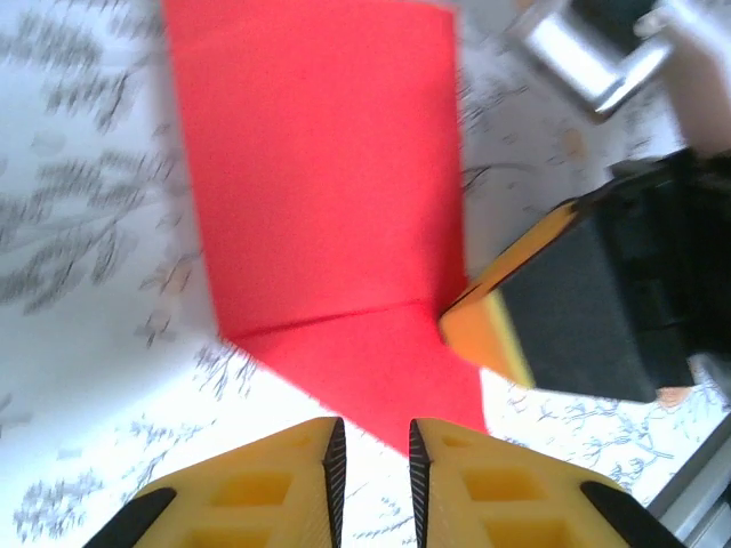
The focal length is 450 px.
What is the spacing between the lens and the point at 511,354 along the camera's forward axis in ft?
0.47

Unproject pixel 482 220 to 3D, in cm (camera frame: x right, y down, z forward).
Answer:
(4.7, -2.2, 18.3)

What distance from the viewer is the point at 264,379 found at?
0.490ft

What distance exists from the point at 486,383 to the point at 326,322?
0.254ft

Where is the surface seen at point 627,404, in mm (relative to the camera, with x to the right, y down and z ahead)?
(131, 66, 224)

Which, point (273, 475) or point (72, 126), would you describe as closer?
point (273, 475)

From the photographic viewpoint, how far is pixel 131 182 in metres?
0.13

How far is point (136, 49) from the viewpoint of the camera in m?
0.13

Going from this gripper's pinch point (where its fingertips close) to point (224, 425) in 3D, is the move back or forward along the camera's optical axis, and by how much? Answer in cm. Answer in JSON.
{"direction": "forward", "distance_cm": 5.1}

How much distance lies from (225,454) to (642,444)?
0.24m

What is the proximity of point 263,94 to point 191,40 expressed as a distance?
0.03 metres

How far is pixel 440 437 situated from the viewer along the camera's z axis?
79mm

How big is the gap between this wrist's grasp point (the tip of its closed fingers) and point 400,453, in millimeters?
85

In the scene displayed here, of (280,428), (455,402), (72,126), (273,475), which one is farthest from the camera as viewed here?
(455,402)

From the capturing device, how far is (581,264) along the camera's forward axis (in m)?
0.13

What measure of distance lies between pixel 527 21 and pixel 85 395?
16.9 centimetres

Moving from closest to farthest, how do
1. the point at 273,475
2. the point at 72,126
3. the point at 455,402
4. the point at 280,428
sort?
1. the point at 273,475
2. the point at 72,126
3. the point at 280,428
4. the point at 455,402

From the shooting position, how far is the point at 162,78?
13.3 cm

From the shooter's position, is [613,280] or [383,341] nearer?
[613,280]

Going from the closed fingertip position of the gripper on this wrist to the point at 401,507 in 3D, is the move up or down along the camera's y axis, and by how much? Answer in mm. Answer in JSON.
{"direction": "down", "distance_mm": 57}

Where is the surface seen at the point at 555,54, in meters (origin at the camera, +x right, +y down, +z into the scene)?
(0.054, -0.064, 0.127)

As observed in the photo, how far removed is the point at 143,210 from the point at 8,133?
3.8cm

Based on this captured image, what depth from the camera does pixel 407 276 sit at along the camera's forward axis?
167mm

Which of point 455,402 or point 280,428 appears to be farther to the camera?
point 455,402

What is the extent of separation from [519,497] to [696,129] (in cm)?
11.8

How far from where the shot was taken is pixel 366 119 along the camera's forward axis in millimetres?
157

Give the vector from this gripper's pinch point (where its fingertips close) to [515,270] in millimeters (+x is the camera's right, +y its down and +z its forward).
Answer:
(44, -36, 45)
